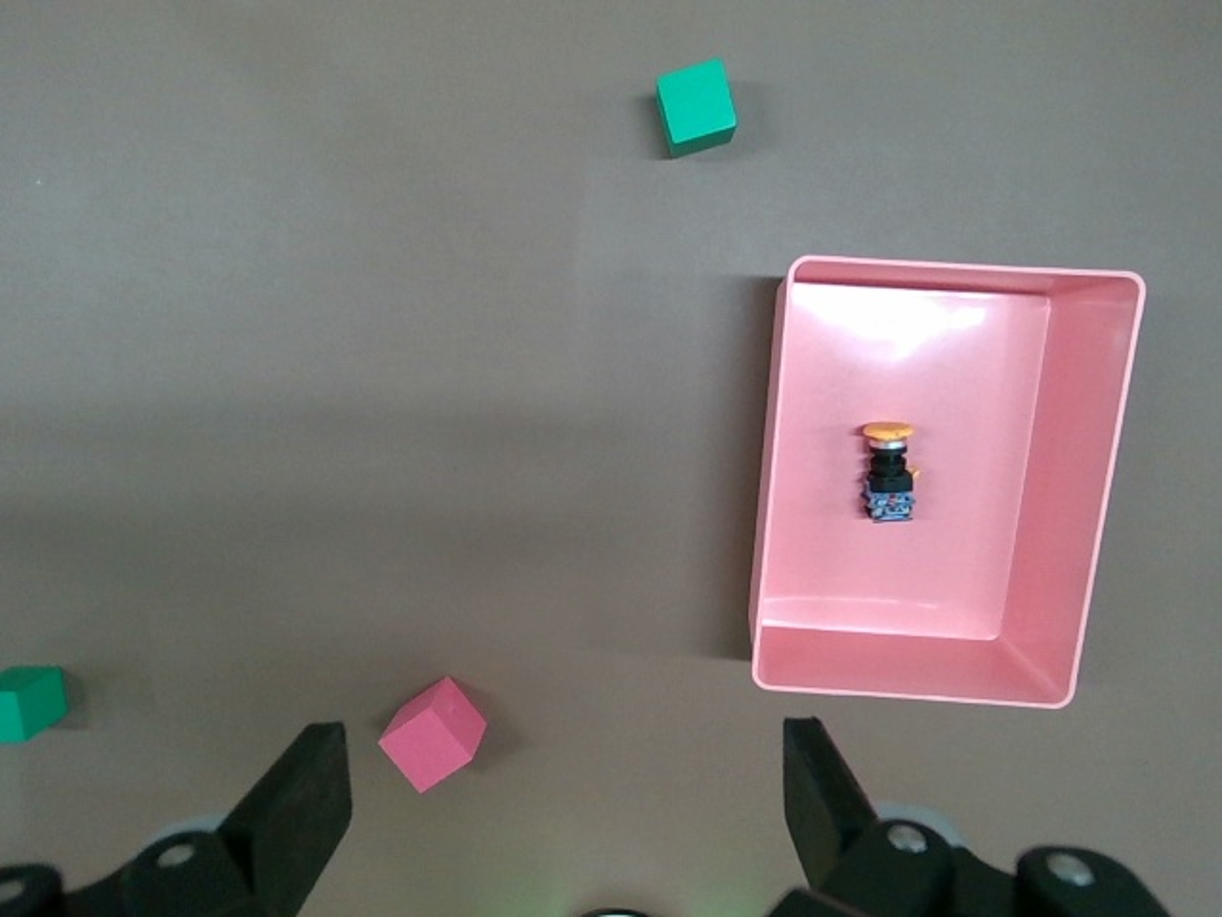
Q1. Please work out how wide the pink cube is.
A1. About 80 mm

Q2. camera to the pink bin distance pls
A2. About 608 mm

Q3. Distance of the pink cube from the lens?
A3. About 625 mm

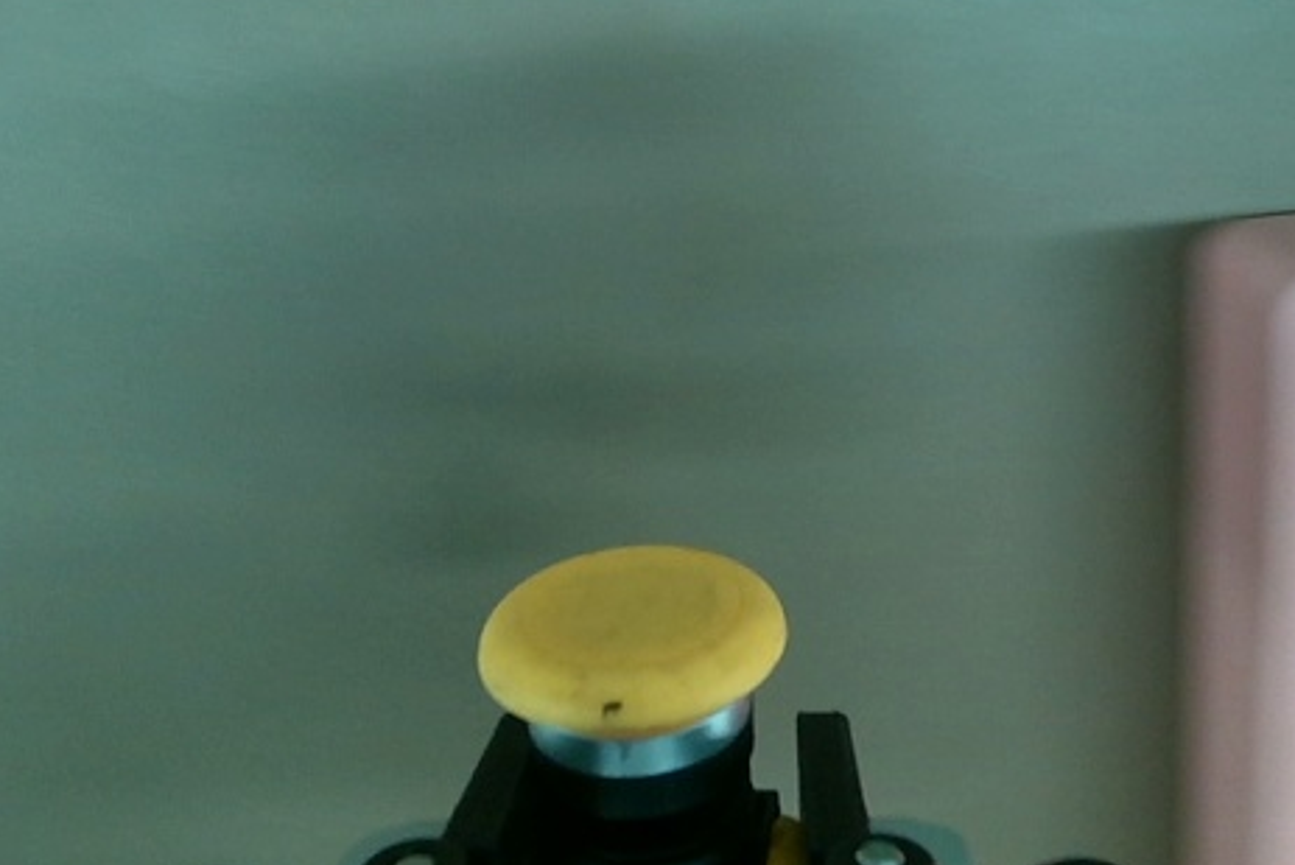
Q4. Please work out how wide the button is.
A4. About 40 mm

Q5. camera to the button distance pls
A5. About 139 mm

